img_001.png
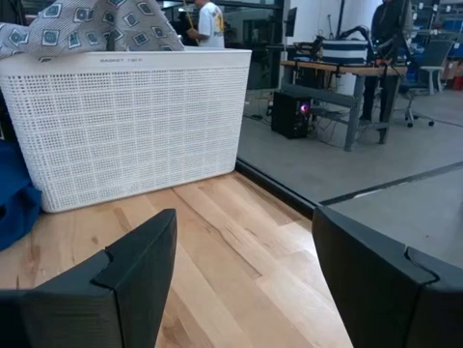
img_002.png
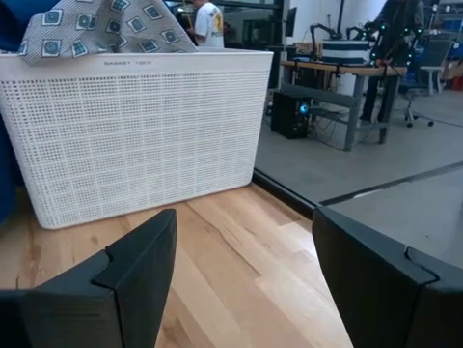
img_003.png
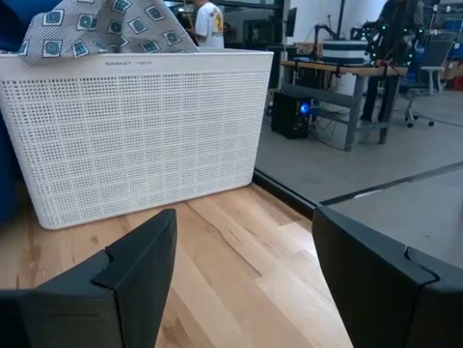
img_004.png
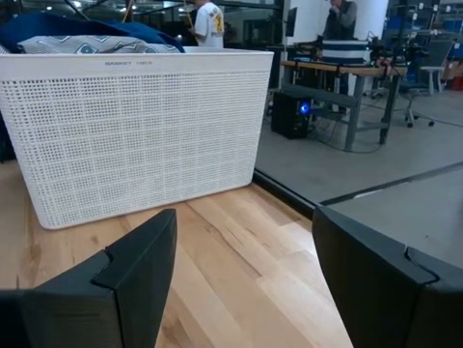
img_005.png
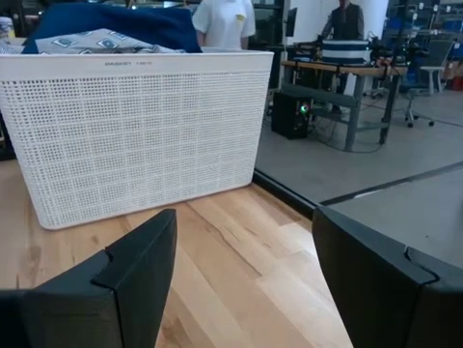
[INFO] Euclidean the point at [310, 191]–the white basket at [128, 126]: 221.4 cm.
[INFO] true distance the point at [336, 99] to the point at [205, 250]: 319.1 cm.
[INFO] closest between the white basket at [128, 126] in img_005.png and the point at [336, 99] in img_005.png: The white basket at [128, 126] in img_005.png.
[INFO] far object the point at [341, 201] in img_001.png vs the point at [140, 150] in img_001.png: The point at [341, 201] in img_001.png.
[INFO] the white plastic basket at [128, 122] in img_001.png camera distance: 44.3 cm.
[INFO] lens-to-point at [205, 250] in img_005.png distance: 38.6 cm.
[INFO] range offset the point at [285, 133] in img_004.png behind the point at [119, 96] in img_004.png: 333.2 cm.
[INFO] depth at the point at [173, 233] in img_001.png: 9.6 cm.
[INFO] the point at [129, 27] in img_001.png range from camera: 40.2 cm.
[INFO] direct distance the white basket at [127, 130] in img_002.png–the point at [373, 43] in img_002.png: 345.1 cm.
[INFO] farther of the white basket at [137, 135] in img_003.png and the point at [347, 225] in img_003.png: The white basket at [137, 135] in img_003.png.
